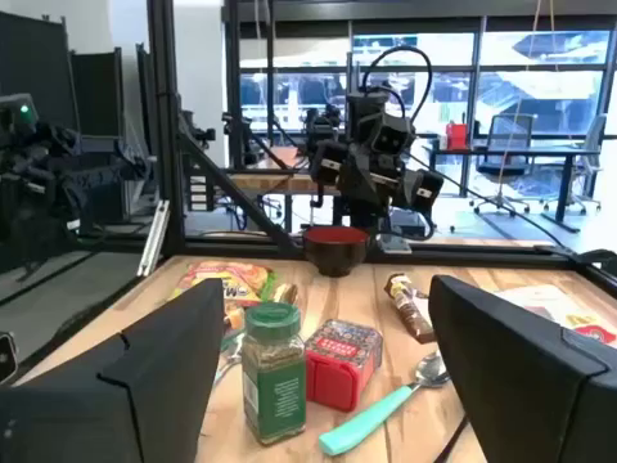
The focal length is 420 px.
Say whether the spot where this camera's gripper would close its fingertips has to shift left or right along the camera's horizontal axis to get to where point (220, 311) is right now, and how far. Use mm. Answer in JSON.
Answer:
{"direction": "left", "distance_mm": 28}

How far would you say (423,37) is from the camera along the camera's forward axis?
4.554 m

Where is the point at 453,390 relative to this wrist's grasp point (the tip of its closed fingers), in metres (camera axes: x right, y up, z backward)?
(0.132, -0.135, -0.297)

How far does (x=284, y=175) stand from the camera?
1919mm

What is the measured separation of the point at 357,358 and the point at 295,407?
76mm

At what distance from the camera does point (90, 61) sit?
9.608 feet

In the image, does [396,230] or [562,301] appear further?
[396,230]

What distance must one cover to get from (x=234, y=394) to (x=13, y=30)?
3.046 meters

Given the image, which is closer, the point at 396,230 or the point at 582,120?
the point at 396,230

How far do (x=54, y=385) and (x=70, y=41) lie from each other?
11.693 ft

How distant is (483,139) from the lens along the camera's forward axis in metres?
4.649

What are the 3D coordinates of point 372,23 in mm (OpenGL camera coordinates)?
(693, 2269, -4575)

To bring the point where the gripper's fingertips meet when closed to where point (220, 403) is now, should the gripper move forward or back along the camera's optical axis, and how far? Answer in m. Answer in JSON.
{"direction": "forward", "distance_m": 0.273}

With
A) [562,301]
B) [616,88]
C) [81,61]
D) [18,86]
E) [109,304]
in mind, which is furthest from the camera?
[616,88]

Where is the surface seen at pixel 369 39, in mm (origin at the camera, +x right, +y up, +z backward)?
(669, 2114, -4610)

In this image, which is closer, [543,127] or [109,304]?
[109,304]

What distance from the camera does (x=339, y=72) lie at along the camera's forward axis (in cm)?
460.1

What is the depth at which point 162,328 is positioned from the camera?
0.076 metres

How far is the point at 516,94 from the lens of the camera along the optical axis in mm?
4513

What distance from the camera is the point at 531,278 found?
0.707 metres

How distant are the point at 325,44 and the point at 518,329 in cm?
495.5

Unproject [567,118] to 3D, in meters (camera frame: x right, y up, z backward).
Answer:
(2.724, 1.183, -4.448)

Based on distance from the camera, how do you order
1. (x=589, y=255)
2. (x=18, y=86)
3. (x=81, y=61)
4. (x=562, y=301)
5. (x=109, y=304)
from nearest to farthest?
(x=562, y=301) → (x=109, y=304) → (x=589, y=255) → (x=18, y=86) → (x=81, y=61)

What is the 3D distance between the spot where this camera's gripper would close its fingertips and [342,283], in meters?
0.570

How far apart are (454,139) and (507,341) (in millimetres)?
4850

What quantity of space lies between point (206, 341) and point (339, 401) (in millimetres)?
318

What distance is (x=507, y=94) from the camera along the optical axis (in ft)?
14.876
